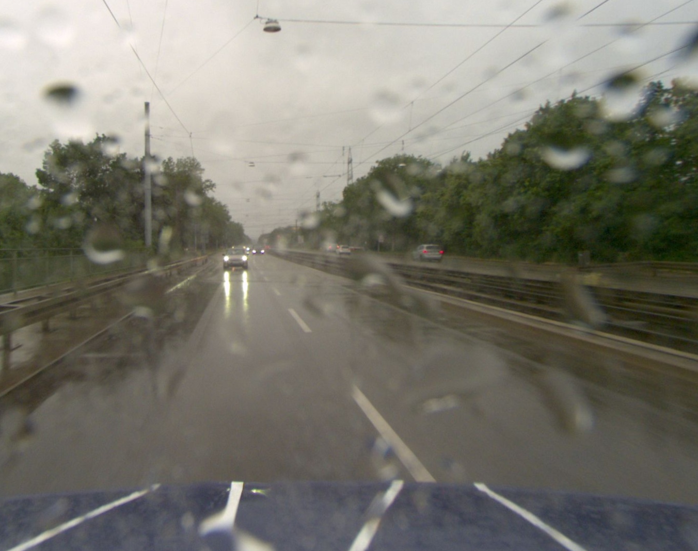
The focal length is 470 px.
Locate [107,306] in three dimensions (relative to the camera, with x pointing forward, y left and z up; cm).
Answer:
(1084, 612, -81)

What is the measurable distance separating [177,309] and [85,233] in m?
23.1

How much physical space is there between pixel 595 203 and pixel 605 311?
24.4 metres

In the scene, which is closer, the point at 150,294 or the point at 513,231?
the point at 150,294

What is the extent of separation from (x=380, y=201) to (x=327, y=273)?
184 ft

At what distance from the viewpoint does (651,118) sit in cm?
3267

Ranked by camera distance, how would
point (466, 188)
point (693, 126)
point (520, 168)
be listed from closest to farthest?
point (693, 126) → point (520, 168) → point (466, 188)

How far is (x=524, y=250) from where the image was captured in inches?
1674

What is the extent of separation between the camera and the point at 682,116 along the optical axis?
105 ft

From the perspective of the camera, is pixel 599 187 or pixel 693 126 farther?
pixel 599 187

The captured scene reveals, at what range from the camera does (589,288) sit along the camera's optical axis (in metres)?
15.9

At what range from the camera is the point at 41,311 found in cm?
697

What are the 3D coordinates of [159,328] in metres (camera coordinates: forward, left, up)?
(8.85, 3.83, -1.08)

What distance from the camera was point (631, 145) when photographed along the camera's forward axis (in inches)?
1313

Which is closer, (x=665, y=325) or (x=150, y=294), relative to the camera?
(x=665, y=325)

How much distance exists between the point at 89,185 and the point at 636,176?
36713 millimetres

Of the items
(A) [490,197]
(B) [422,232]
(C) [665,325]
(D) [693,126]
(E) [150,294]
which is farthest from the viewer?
(B) [422,232]

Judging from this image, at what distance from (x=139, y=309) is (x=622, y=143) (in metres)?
33.2

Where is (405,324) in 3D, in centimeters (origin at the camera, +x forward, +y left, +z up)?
(931, -89, -89)

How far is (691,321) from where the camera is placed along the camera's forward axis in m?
9.87

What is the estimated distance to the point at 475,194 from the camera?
52.3 meters

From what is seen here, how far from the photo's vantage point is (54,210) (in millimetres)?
31107

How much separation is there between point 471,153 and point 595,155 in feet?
112
